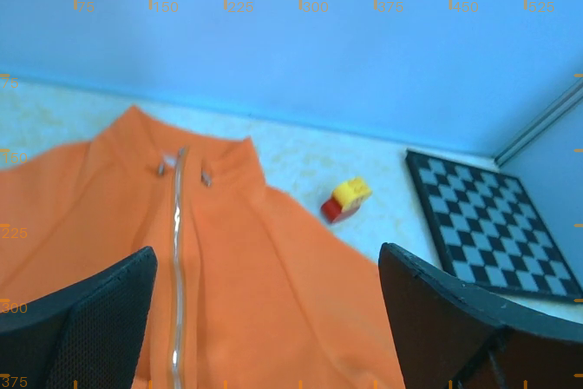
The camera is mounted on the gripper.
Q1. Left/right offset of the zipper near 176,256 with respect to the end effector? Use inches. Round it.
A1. left: 5

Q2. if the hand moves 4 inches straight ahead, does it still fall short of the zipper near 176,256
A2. Yep.

